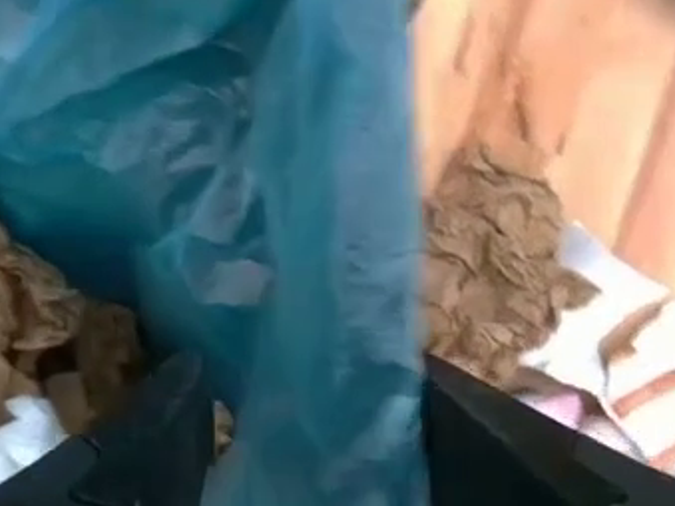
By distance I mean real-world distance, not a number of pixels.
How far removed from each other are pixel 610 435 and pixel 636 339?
0.188 ft

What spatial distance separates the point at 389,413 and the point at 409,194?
0.034m

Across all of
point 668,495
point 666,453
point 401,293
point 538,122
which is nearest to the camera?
point 668,495

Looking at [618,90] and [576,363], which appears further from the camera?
[618,90]

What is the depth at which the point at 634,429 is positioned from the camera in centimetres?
33.8

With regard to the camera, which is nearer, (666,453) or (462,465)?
(462,465)

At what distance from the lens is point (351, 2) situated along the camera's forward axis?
0.105 metres

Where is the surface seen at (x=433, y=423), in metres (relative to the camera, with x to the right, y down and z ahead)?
(0.013, 0.024, 0.093)

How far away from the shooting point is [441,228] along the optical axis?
347mm

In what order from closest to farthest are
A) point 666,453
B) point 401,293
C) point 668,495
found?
point 668,495
point 401,293
point 666,453

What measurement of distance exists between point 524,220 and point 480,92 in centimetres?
7.6

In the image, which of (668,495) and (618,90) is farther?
(618,90)

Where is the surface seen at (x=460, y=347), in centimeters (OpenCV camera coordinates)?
(5.8, 4.6, 32.3)

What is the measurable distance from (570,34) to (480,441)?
0.350 metres

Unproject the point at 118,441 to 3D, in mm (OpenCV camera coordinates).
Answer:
(-25, 21, 69)

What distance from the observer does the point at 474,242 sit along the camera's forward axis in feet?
1.114

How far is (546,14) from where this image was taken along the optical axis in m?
0.376

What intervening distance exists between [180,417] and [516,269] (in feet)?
0.869

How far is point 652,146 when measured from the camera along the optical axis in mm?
388

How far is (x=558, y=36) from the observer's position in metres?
0.377

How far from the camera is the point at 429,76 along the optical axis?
0.354m

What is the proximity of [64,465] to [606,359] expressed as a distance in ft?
1.125

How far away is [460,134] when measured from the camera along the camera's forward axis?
14.08 inches
